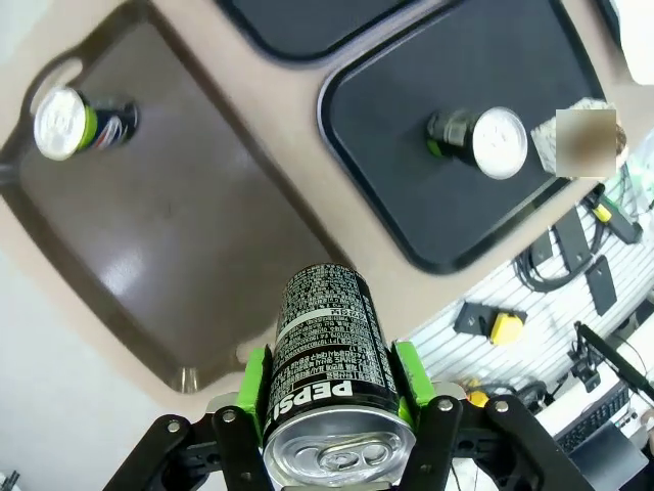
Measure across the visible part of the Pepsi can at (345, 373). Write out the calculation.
Physical size ≈ 4.2 cm
Edge pixels: (269, 379), (393, 370)
Size in the image = √((393 − 269)² + (379 − 370)²) = 124 px
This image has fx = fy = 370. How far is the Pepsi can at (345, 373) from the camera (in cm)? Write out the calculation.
Depth = focal length × physical size / size in the image = 370 × 4.2 / 124 = 12.5 cm
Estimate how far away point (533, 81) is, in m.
0.35
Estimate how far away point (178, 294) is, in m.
0.41
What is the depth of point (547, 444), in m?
0.08
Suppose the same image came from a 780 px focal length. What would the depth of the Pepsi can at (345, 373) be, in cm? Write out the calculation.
Depth = focal length × physical size / size in the image = 780 × 4.2 / 124 = 26.4 cm
